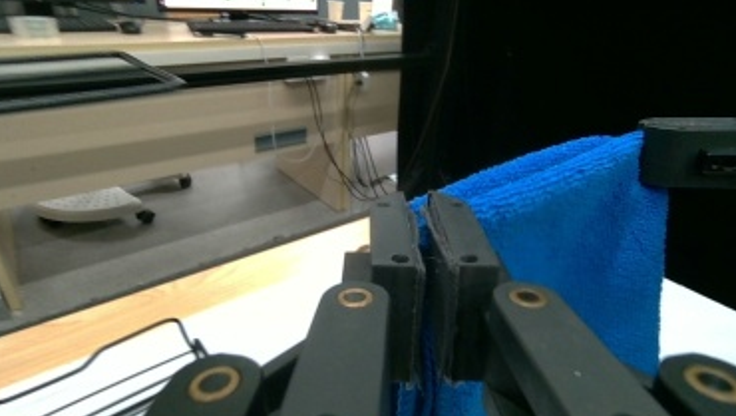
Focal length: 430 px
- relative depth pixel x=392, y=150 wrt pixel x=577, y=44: 0.7 meters
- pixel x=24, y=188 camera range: 1.2 meters
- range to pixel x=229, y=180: 2.2 meters
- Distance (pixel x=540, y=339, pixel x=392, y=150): 2.0 meters
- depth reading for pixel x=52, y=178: 1.2 meters
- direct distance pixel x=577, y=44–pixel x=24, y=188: 1.6 meters
